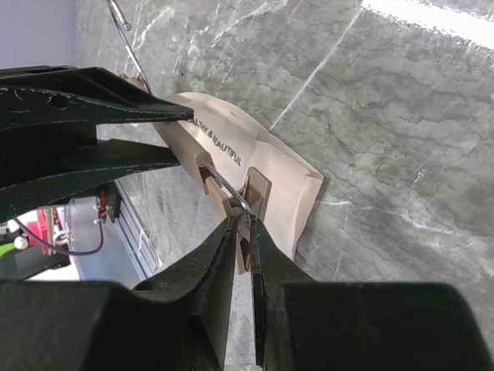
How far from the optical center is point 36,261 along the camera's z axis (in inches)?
64.74

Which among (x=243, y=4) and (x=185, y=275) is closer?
(x=185, y=275)

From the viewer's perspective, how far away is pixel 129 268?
1.965 ft

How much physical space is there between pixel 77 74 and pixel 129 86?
0.032m

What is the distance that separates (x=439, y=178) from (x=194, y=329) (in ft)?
0.471

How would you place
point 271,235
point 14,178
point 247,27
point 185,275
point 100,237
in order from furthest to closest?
point 100,237 > point 247,27 > point 14,178 > point 271,235 > point 185,275

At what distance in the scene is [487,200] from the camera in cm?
14.7

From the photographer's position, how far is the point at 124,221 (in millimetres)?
599

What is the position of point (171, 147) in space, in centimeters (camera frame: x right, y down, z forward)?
(-5.0, -2.5, 21.6)

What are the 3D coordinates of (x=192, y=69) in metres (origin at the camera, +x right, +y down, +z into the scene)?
(-0.057, -0.121, 0.342)

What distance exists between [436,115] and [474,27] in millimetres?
40

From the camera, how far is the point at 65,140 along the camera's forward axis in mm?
204

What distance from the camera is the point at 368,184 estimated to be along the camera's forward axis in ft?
0.638

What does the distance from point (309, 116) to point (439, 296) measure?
7.95 inches

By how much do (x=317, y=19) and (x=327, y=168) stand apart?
97 mm

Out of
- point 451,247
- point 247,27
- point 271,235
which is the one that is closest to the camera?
point 271,235

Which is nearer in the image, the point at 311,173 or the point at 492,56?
the point at 492,56

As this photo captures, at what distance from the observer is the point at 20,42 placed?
27.66 inches

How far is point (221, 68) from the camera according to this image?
0.301 m

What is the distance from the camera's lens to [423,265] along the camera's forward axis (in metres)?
0.173

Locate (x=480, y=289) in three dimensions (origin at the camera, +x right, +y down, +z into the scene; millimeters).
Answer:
(112, 50, 153)

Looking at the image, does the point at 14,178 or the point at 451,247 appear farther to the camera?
the point at 14,178

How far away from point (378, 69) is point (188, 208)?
26.2 cm
